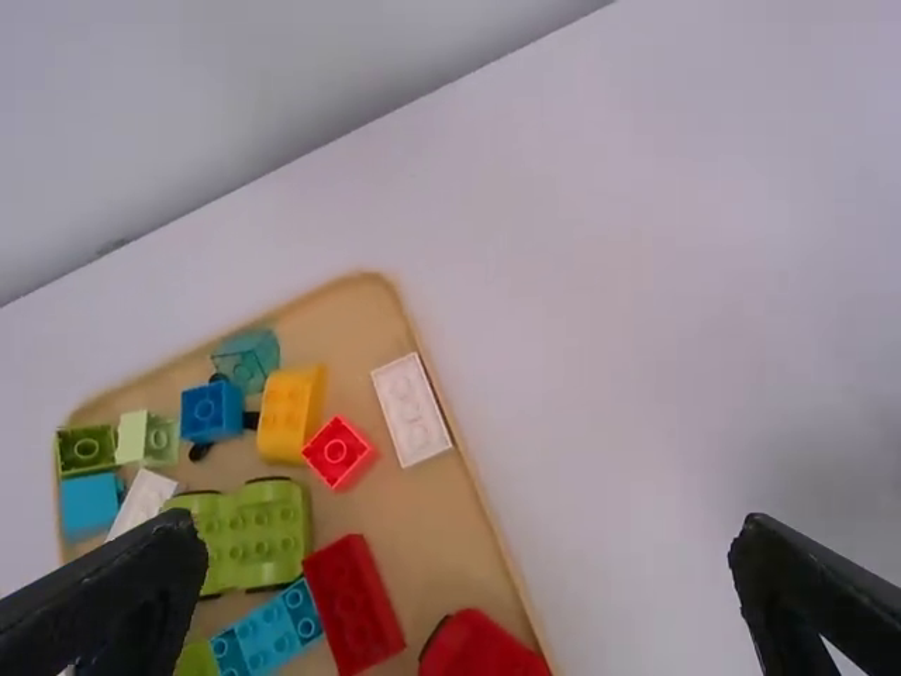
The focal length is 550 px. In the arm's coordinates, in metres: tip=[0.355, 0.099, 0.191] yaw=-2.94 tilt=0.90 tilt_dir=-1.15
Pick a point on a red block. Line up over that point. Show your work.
Red block: at (363, 634)
Going straight down, the gripper lands at: (577, 570)
Error right in the image ≈ -0.108 m
Error up in the image ≈ -0.030 m
Image right, in the arm's axes = (cos(yaw), sin(yaw)) = (cos(-2.94), sin(-2.94)) = (-0.980, -0.200)
Image up, in the arm's axes = (-sin(yaw), cos(yaw)) = (0.200, -0.980)
Move = error right × image right + error up × image up = -0.108 × (-0.980, -0.200) + (-0.030) × (0.200, -0.980) = (0.100, 0.051) m
Target = tip + move = (0.355, 0.099) + (0.100, 0.051) = (0.455, 0.150) m
Length of the move = √(0.100² + 0.051²) = 0.112 m
Lined up before the move (within 0.02 m)? 0.112 ≥ 0.02, so no
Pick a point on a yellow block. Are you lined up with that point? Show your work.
Yellow block: at (292, 393)
Going straight down, the gripper lands at: (577, 570)
Error right in the image ≈ -0.162 m
Error up in the image ≈ 0.102 m
Image right, in the arm's axes = (cos(yaw), sin(yaw)) = (cos(-2.94), sin(-2.94)) = (-0.980, -0.200)
Image up, in the arm's axes = (-sin(yaw), cos(yaw)) = (0.200, -0.980)
Move = error right × image right + error up × image up = -0.162 × (-0.980, -0.200) + 0.102 × (0.200, -0.980) = (0.179, -0.068) m
Target = tip + move = (0.355, 0.099) + (0.179, -0.068) = (0.534, 0.031) m
Length of the move = √(0.179² + (-0.068)²) = 0.191 m
Lined up (within 0.02 m)? 0.191 ≥ 0.02, so no
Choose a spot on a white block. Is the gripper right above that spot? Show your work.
White block: at (414, 418)
Going straight down, the gripper lands at: (577, 570)
Error right in the image ≈ -0.086 m
Error up in the image ≈ 0.084 m
Image right, in the arm's axes = (cos(yaw), sin(yaw)) = (cos(-2.94), sin(-2.94)) = (-0.980, -0.200)
Image up, in the arm's axes = (-sin(yaw), cos(yaw)) = (0.200, -0.980)
Move = error right × image right + error up × image up = -0.086 × (-0.980, -0.200) + 0.084 × (0.200, -0.980) = (0.101, -0.065) m
Target = tip + move = (0.355, 0.099) + (0.101, -0.065) = (0.456, 0.034) m
Length of the move = √(0.101² + (-0.065)²) = 0.120 m
Lined up (within 0.02 m)? 0.120 ≥ 0.02, so no
